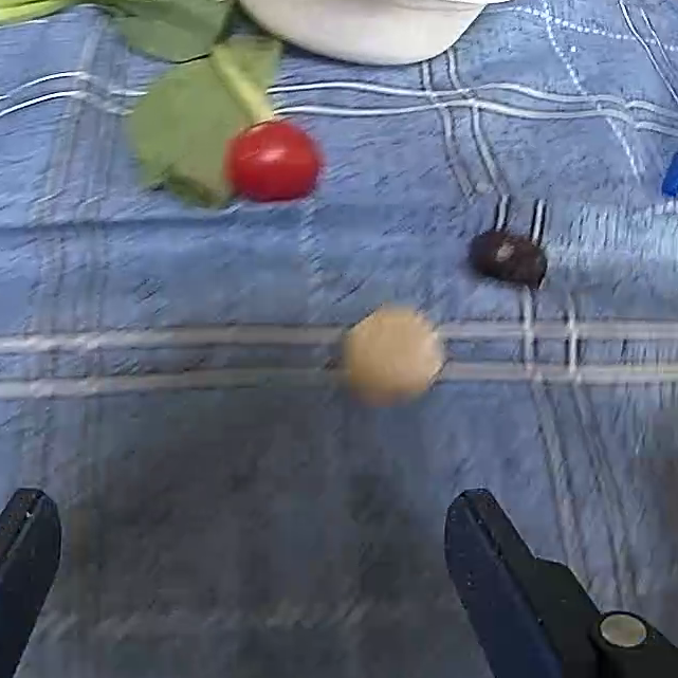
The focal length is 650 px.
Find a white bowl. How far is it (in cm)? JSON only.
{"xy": [330, 15], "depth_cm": 24.4}
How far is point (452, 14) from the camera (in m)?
0.242
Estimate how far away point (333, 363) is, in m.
0.194
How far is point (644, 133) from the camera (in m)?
0.264
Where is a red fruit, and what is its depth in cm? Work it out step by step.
Pixel: (271, 158)
Opposite edges: (226, 160), (321, 160)
Apparent span = 321 − 226 = 95 px
True span ≈ 3.2 cm
Depth = focal length × true span ÷ apparent span = 650 × 3.2 ÷ 95 = 21.9 cm
